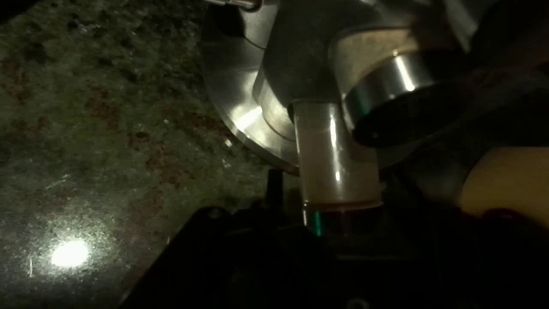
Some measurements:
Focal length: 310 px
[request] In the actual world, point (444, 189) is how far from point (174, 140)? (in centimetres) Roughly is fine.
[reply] 22
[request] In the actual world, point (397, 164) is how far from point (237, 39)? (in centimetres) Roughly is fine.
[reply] 15
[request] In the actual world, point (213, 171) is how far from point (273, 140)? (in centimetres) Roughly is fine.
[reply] 5
